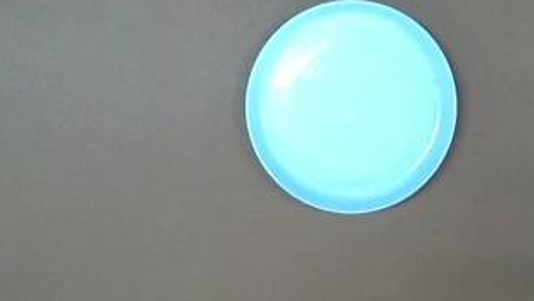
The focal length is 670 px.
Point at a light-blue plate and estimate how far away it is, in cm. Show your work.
Pixel: (351, 94)
Edges: (276, 182), (426, 32)
Span in pixels = √((426 - 276)² + (182 - 32)²) = 212 px
Physical span ≈ 18.5 cm
Distance = focal length · physical span / span in pixels = 670 · 18.5 / 212 = 58.5 cm
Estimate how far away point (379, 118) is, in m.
0.60
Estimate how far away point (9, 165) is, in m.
0.63
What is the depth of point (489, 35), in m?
0.59
